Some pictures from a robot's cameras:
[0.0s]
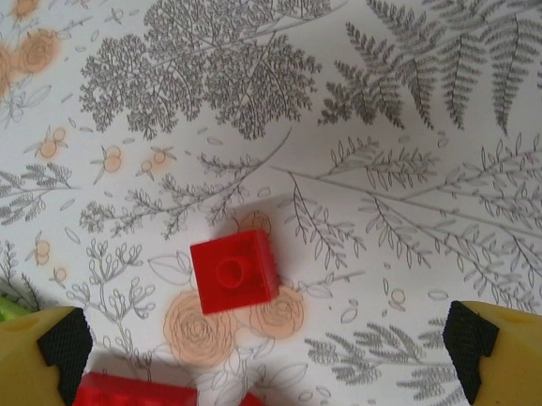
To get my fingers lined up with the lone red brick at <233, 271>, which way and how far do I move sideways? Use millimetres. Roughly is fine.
Estimate: 13 mm to the left.
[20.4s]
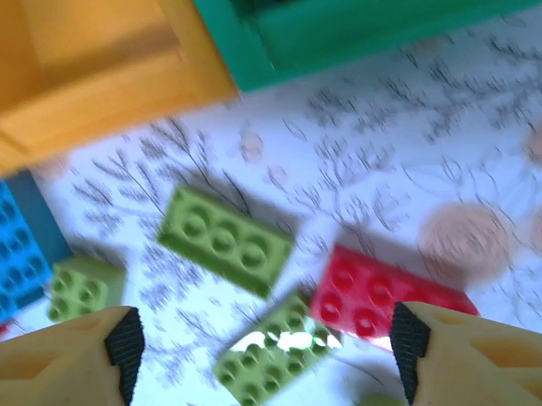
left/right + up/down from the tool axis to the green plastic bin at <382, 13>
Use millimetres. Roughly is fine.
The offset is 38 mm to the right and 71 mm up.
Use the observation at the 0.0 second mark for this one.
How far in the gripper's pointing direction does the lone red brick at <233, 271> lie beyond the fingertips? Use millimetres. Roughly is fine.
The lone red brick at <233, 271> is 61 mm ahead.
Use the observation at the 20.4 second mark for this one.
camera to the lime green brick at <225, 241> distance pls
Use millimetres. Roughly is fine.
Roughly 177 mm from the viewpoint.
